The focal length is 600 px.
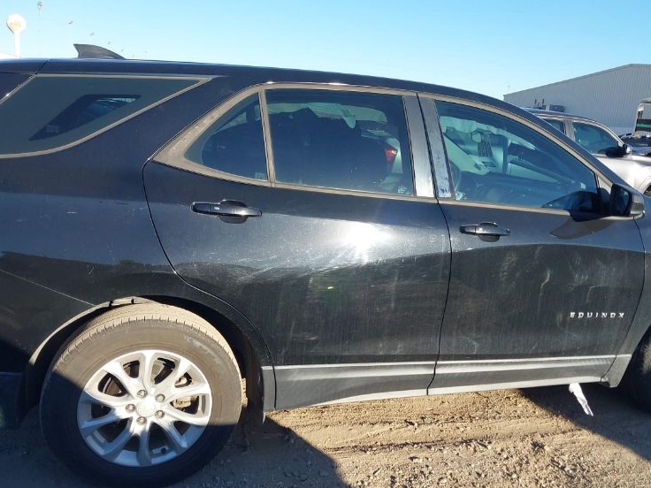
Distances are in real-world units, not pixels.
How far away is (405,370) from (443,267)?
1.82 feet

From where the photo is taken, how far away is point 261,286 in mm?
2626

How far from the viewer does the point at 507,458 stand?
3154mm

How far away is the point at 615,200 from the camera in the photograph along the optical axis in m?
3.19

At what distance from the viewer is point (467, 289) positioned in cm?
291

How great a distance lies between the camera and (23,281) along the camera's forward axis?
2415mm

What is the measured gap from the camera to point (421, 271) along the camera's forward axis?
281 cm

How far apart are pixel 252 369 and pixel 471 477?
1.24 m

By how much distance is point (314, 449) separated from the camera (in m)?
3.14

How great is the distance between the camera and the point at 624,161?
9236 millimetres

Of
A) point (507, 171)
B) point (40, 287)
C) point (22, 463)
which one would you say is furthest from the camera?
point (507, 171)

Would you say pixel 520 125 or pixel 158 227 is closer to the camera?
pixel 158 227

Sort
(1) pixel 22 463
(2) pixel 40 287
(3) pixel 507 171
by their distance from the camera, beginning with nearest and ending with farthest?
(2) pixel 40 287, (1) pixel 22 463, (3) pixel 507 171

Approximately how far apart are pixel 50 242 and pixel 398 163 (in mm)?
1612

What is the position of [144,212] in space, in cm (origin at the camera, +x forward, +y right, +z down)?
(251, -76, -13)

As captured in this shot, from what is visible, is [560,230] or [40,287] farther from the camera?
[560,230]

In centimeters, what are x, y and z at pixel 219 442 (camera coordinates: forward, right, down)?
(278, -49, 93)

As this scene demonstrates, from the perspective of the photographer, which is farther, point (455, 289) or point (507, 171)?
point (507, 171)

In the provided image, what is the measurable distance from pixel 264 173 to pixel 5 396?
1.44 meters

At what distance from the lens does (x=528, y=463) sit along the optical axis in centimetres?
312

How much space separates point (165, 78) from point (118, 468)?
69.1 inches

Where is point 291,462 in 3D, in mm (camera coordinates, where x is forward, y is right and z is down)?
(3009, -172, 1111)

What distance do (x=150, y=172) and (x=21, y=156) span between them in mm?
513
